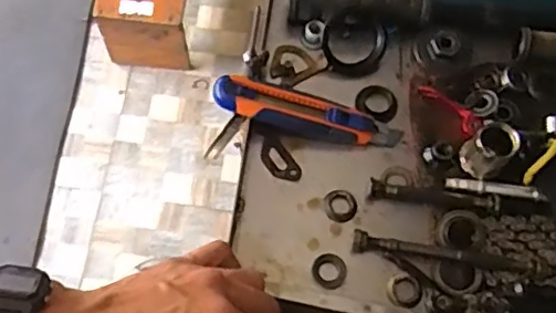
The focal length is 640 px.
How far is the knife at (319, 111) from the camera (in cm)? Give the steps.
Opposite edges: (212, 90), (399, 141)
Real size across the line of sight ≈ 16.8 cm
Apparent size = sqrt((399 - 212)^2 + (141 - 90)^2) = 194 px
Distance from the camera = focal length * real size / apparent size = 640 * 16.8 / 194 = 55.4 cm
